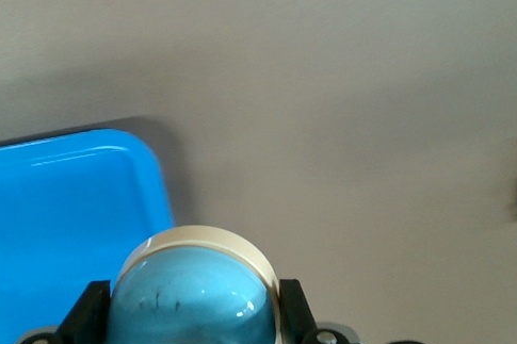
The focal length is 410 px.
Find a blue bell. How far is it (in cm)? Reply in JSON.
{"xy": [191, 322], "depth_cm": 12.3}
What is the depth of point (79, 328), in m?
0.121
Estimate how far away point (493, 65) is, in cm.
31.0
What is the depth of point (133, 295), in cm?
13.0
